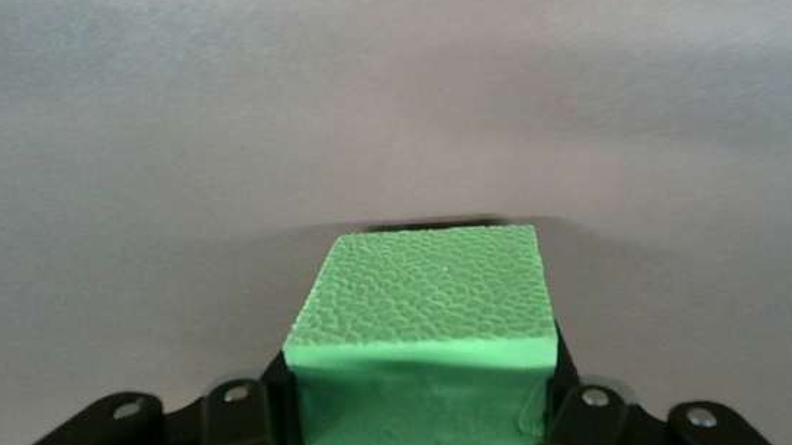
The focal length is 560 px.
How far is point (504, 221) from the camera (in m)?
0.19
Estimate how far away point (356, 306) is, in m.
0.13
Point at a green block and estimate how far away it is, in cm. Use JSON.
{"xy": [421, 348], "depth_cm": 11.8}
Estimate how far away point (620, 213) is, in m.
0.19
